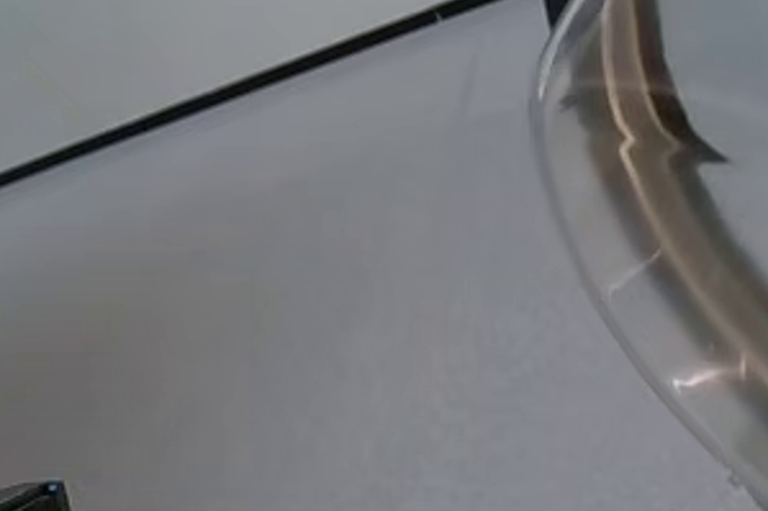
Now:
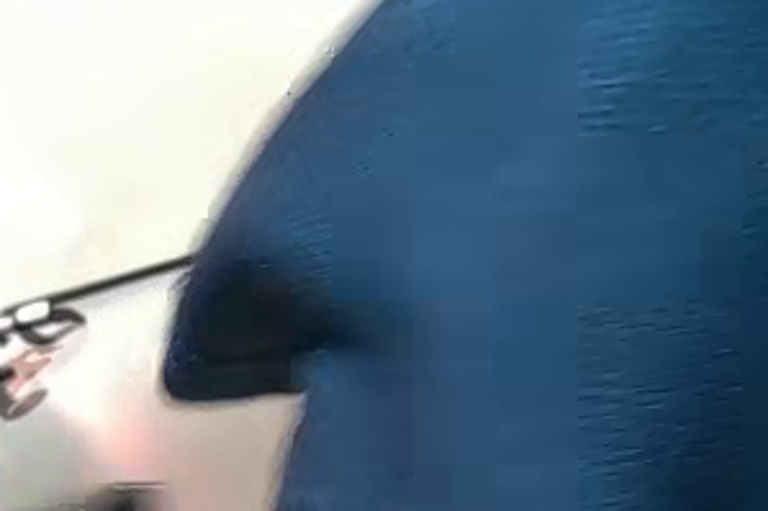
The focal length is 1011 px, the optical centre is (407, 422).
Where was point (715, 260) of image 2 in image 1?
out of view
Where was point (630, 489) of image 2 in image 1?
out of view
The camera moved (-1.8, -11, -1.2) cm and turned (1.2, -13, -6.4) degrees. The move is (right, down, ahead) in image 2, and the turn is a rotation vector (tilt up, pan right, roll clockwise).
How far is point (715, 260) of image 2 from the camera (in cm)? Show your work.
Same point in image 1: out of view, so can't triangulate
Depth by eye ≈ 8.2 cm
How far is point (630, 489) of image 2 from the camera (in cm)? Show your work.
Same point in image 1: out of view, so can't triangulate
Depth by eye ≈ 8.3 cm
